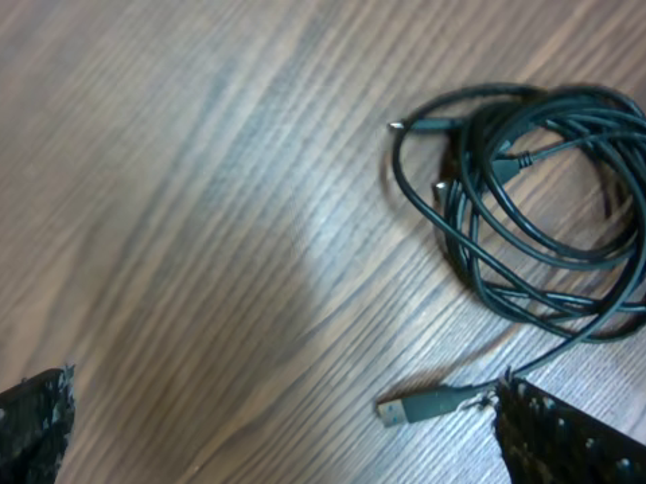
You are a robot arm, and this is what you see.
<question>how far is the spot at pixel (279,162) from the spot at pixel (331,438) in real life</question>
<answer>The Euclidean distance from the spot at pixel (331,438) to the spot at pixel (279,162) measures 150 millimetres.</answer>
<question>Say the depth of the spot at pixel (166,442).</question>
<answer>Seen from the camera, the spot at pixel (166,442) lies at a depth of 225 millimetres.</answer>
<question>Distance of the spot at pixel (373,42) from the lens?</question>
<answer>The camera's distance to the spot at pixel (373,42) comes out to 229 millimetres.</answer>
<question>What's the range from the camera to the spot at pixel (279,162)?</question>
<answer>The spot at pixel (279,162) appears at a camera distance of 226 millimetres.</answer>
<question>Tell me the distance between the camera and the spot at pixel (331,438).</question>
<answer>From where the picture was taken, the spot at pixel (331,438) is about 235 millimetres away.</answer>
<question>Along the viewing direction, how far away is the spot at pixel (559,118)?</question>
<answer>The camera's distance to the spot at pixel (559,118) comes out to 233 millimetres.</answer>
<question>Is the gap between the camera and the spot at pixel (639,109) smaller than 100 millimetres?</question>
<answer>no</answer>
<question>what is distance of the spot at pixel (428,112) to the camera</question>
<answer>The photo places the spot at pixel (428,112) at a depth of 233 millimetres.</answer>
